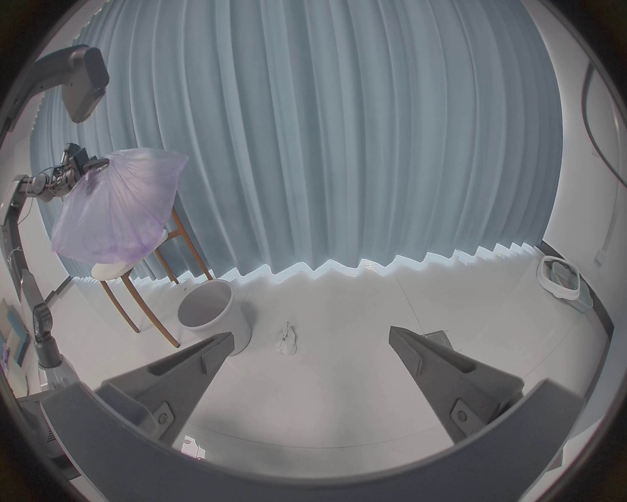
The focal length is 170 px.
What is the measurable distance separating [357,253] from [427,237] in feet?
1.291

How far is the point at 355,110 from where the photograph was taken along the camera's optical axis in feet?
1.674

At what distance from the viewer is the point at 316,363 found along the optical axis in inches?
20.81

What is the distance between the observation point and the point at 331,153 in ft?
2.085

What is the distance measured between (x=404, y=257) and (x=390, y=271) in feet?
0.538

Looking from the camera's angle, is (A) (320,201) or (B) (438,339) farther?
(A) (320,201)

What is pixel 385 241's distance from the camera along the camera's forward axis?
0.824 m

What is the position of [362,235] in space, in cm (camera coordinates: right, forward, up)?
(25.2, 82.8, 8.0)

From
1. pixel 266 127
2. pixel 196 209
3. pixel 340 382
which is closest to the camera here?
pixel 340 382

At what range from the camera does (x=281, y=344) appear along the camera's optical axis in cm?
55.6

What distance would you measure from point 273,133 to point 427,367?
0.799 meters

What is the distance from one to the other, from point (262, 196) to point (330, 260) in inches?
21.12

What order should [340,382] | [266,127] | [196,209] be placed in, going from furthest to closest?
1. [196,209]
2. [266,127]
3. [340,382]

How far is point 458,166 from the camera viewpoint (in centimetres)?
60.4

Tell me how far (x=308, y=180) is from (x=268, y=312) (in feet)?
2.004

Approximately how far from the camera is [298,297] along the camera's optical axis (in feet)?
2.646

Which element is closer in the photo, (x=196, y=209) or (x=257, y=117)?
(x=257, y=117)

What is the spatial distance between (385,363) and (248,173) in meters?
0.884

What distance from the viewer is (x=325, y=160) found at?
671mm

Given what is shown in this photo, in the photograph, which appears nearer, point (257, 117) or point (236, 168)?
point (257, 117)

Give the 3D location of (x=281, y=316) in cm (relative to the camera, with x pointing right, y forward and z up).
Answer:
(-13.7, 72.0, -29.0)

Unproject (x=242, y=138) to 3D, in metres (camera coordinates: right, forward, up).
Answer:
(-0.273, 0.555, 0.442)

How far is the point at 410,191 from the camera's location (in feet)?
2.261
